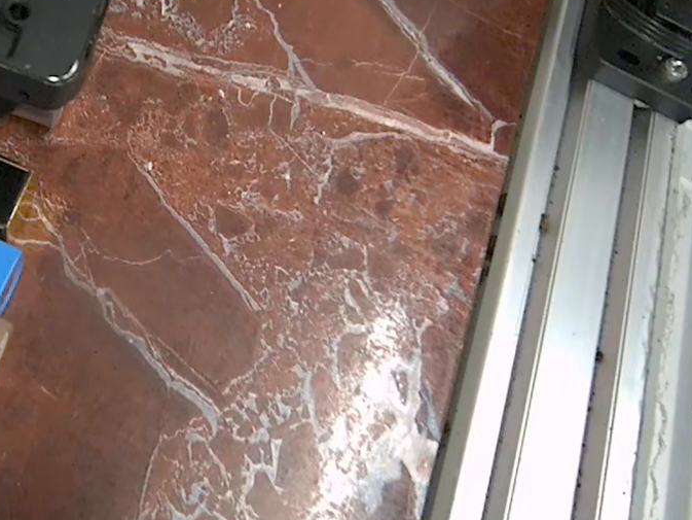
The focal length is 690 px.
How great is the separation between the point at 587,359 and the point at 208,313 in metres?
0.144

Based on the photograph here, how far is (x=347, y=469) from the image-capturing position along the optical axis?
0.814 feet

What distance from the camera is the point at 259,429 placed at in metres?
0.239

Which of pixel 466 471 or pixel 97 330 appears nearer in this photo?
pixel 97 330

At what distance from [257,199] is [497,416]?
11.0 centimetres

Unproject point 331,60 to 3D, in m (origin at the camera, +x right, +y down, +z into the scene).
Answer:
(-0.007, -0.081, 0.303)

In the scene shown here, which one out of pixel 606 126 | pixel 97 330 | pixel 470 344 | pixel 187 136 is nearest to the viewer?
pixel 97 330

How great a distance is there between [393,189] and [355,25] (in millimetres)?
75

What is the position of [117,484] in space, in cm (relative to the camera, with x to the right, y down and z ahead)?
(-7.2, 6.6, 21.4)

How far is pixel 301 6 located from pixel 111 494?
0.205 meters

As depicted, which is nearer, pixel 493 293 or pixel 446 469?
pixel 446 469

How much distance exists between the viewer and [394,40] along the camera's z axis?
321 millimetres

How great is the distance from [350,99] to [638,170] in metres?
0.129

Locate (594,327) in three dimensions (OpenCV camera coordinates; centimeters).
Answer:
(8.7, 2.2, 30.7)

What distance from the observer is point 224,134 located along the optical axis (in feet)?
0.887

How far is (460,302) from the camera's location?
0.287 meters

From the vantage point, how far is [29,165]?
9.18 inches

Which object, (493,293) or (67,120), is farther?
(493,293)

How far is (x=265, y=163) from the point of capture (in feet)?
0.898

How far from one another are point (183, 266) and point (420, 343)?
3.53 inches

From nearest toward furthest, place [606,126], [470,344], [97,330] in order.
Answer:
1. [97,330]
2. [470,344]
3. [606,126]

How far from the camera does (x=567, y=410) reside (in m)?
0.290

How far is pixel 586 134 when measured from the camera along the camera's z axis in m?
0.343
